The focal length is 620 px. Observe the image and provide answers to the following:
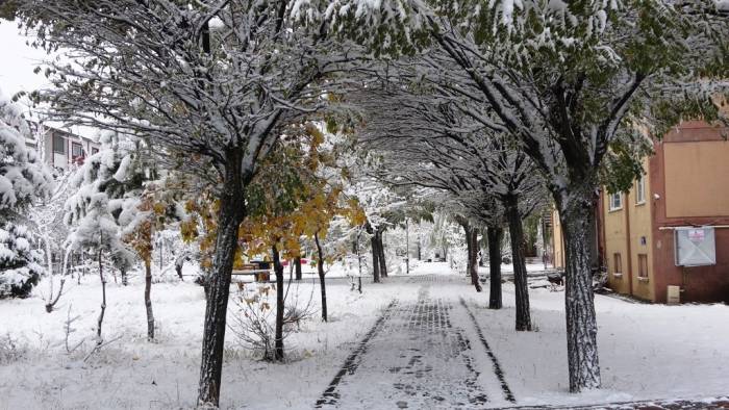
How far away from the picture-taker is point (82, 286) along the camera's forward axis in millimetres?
32562

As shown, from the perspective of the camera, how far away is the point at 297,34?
6578mm

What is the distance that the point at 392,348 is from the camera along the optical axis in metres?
11.2

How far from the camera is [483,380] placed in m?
8.20

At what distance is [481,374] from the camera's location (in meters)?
8.62

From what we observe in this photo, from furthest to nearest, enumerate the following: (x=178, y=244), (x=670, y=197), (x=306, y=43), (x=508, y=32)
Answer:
(x=178, y=244), (x=670, y=197), (x=306, y=43), (x=508, y=32)

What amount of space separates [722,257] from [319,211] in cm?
1376

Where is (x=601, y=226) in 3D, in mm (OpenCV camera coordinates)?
(9574, 863, 25031)

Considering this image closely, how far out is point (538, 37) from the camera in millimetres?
5039

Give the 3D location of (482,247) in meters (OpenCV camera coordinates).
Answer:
(8.98, 3.20, 47.06)

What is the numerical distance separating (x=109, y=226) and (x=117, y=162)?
1495mm

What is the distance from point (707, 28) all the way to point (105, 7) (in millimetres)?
6018

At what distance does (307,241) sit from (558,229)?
25756 millimetres

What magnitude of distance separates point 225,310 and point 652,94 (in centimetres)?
597

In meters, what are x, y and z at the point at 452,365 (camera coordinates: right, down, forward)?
(1.32, 2.42, 9.32)

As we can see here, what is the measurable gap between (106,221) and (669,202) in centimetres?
1525

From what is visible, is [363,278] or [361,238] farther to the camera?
[363,278]

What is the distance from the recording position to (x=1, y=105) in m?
13.2

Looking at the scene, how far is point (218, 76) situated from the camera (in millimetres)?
6441

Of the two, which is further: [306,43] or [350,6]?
[306,43]

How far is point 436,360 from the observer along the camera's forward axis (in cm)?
980

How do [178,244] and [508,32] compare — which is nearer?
[508,32]

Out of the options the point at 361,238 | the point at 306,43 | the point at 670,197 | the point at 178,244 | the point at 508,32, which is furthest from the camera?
the point at 178,244
